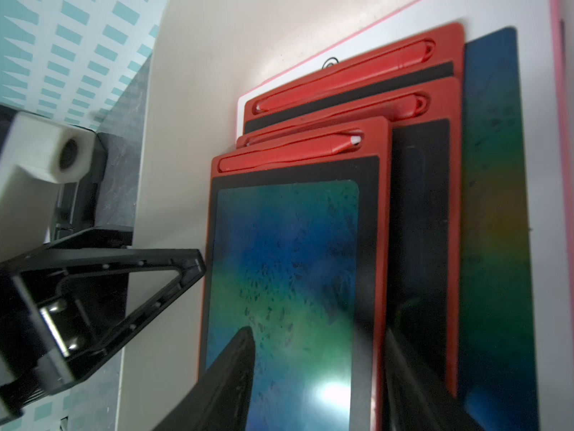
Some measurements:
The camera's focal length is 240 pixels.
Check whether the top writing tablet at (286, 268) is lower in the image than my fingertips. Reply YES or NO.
NO.
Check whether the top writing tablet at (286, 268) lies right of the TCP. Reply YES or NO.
NO
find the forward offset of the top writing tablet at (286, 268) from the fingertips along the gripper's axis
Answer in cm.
It's 4.1 cm.
